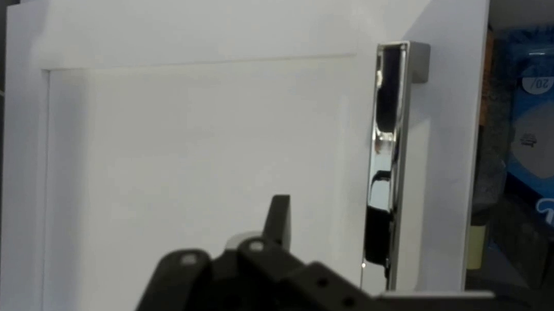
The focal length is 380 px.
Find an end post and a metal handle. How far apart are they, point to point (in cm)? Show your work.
End post: at (421, 63), depth ≈ 16.3 cm
Metal handle: at (384, 160), depth ≈ 14.9 cm
Difference across the image ≈ 4.6 cm
Depth difference = 16.3 - 14.9 = 1.4 cm
Distance = sqrt(difference across the image^2 + depth difference^2) = sqrt(4.6^2 + 1.4^2) = 4.8 cm
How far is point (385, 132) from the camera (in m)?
0.15
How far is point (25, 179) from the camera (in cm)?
32.4
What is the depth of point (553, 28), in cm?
24.4
